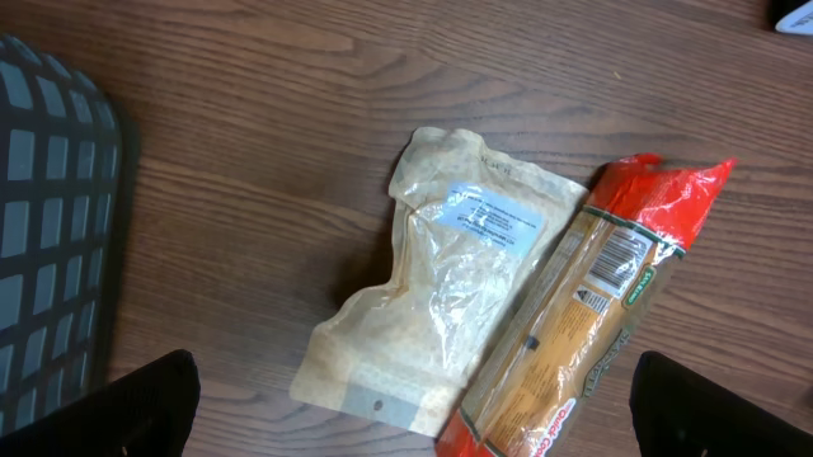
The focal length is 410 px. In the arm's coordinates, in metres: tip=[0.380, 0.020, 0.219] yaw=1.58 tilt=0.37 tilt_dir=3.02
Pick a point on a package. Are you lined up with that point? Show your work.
Package: pixel (633, 230)
Spot straight below the gripper: (392, 250)
Gap right in the picture: about 0.159 m
Gap up in the picture: about 0.019 m
Picture right, in the arm's axes = (cos(yaw), sin(yaw)) = (cos(1.58), sin(1.58)) = (-0.009, 1.000)
Picture up, in the arm's axes = (-sin(yaw), cos(yaw)) = (-1.000, -0.009)
Move = gap right * picture right + gap up * picture up = 0.159 * (-0.009, 1.000) + 0.019 * (-1.000, -0.009) = (-0.020, 0.159) m
Goal = tip + move = (0.380, 0.020) + (-0.020, 0.159) = (0.360, 0.179) m
Length of the move = sqrt((-0.020)^2 + 0.159^2) = 0.160 m
Lined up (within 0.02 m)? 0.160 >= 0.02, so no
